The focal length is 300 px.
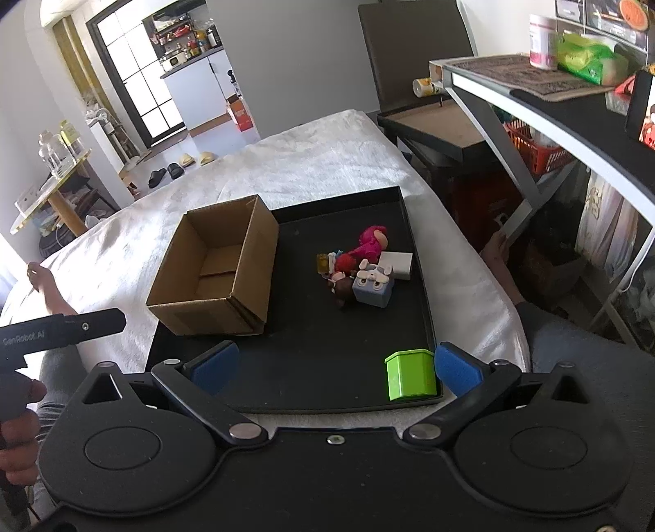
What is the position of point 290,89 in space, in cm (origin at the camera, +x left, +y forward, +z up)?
(25.7, 148.0, 100.8)

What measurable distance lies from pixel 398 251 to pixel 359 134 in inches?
15.49

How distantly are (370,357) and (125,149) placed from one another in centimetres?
351.0

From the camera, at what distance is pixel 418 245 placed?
42.3cm

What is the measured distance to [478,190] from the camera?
0.70m

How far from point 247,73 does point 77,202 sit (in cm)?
121.7

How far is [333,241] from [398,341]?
0.20 meters

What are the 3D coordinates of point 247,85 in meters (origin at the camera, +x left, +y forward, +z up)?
(0.489, 1.405, 1.017)

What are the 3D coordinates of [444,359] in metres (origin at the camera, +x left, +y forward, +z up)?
(-0.042, 0.110, -0.034)

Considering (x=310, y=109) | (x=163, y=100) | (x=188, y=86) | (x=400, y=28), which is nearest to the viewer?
(x=400, y=28)

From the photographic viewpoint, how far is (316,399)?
32.6 centimetres

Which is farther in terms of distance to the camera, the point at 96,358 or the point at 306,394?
the point at 96,358

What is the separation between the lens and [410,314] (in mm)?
369

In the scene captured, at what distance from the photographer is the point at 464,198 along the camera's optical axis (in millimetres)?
708

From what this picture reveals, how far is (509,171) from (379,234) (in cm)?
35.6

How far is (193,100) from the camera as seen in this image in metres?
2.26

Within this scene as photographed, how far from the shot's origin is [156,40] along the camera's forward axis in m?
1.96

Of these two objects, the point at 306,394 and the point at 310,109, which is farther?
the point at 310,109

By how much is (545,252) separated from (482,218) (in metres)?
0.20

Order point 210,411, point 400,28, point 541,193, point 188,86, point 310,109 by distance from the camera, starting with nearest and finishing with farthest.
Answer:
point 210,411 < point 541,193 < point 400,28 < point 310,109 < point 188,86

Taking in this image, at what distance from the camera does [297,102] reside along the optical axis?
1548 millimetres

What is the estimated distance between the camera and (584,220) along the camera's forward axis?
0.46m

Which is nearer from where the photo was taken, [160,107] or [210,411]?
[210,411]
